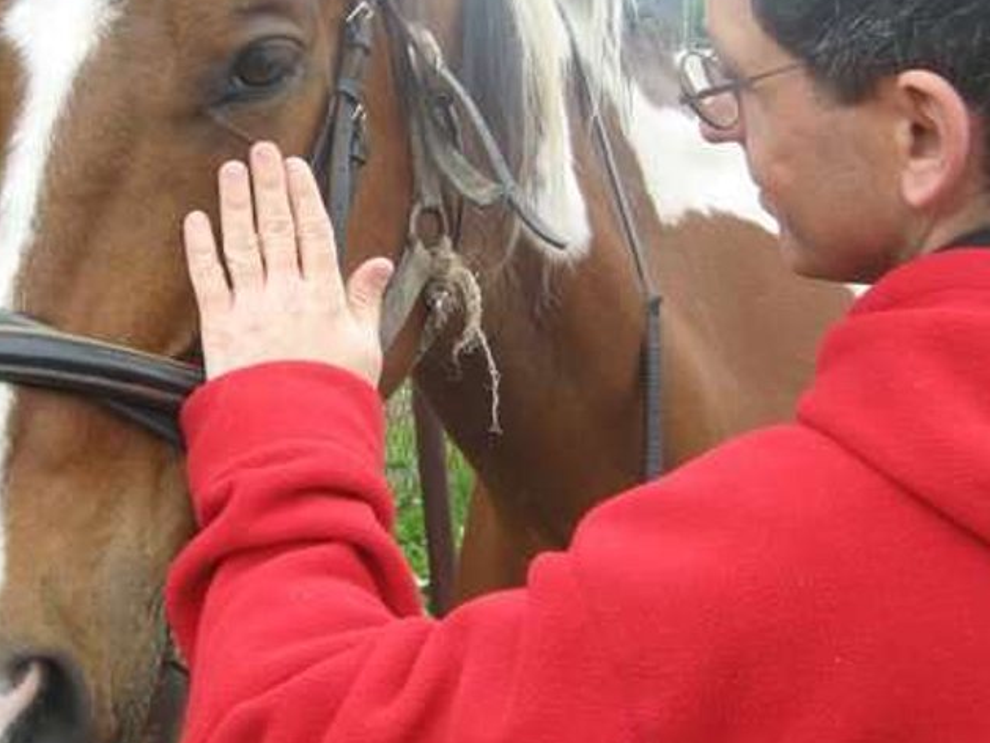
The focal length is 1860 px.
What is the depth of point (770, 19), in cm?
117.0
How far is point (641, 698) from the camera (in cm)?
103.1
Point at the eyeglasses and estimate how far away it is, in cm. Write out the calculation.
Location: (718, 88)
Opposite edges: (680, 85), (801, 66)
Size in the image = √((801 - 680)² + (85 - 66)²) = 122 px
True size ≈ 9.0 cm
Depth = focal length · true size / size in the image = 1860 · 9.0 / 122 = 137.2 cm
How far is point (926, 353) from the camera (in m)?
1.067
